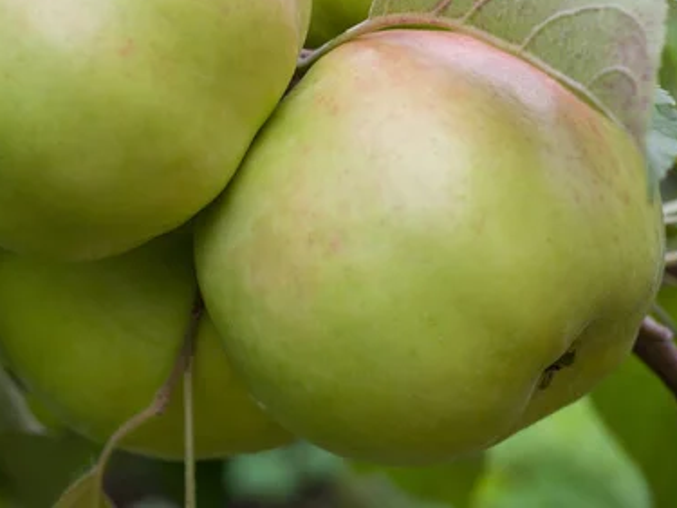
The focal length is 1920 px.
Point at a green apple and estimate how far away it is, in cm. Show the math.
Position in the image: (430, 248)
Edges: (217, 324), (643, 172)
Size in the image = sqrt((643 - 217)**2 + (324 - 172)**2) = 452 px
Actual size ~ 7.7 cm
Depth = focal length * actual size / size in the image = 1920 * 7.7 / 452 = 32.7 cm
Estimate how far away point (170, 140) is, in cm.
32.3
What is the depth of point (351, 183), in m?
0.323
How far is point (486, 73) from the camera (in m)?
0.334
